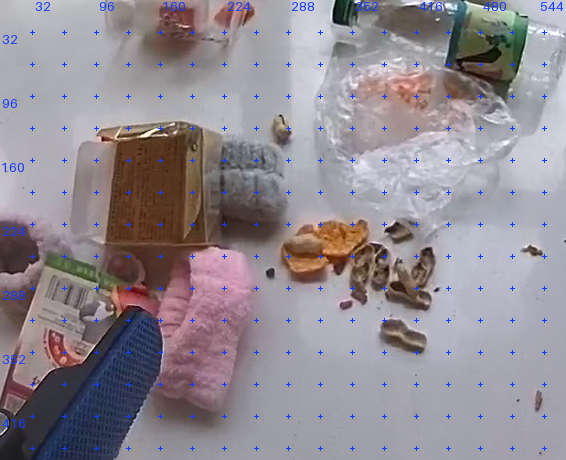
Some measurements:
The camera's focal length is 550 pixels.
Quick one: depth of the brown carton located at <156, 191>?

About 35.8 centimetres.

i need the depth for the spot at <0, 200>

About 41.8 centimetres.

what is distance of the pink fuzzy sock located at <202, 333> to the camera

About 31.0 centimetres.

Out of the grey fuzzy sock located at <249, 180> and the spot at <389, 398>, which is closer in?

The spot at <389, 398>.

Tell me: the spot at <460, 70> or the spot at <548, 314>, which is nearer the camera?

The spot at <548, 314>.

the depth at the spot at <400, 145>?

About 42.3 centimetres.

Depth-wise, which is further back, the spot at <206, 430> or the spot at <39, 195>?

The spot at <39, 195>.

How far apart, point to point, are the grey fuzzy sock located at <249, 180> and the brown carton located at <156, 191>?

About 6.5 centimetres.

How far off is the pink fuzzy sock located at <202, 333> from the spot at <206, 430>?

About 6.5 centimetres.

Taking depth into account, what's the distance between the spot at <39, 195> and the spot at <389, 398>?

About 31.1 centimetres.

